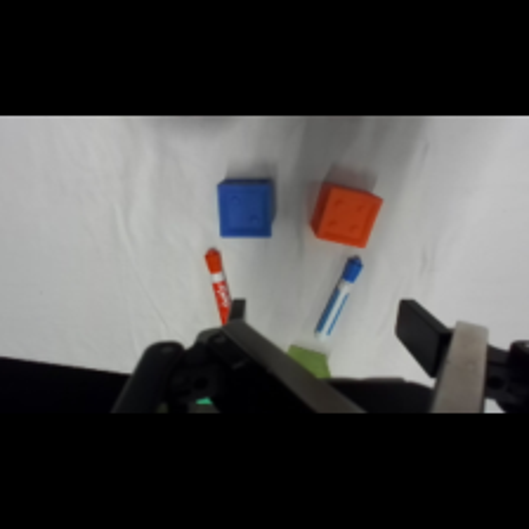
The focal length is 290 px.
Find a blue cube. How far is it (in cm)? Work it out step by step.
Location: (246, 209)
Edges: (218, 207), (275, 207)
Apparent size = 275 - 218 = 57 px
Physical size ≈ 5.7 cm
Distance = focal length · physical size / apparent size = 290 · 5.7 / 57 = 29.0 cm
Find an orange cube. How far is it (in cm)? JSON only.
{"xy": [345, 216], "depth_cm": 28.7}
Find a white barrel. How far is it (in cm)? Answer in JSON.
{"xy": [338, 298], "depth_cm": 37.5}
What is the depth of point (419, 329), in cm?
12.9
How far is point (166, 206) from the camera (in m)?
0.34
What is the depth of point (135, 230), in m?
0.35
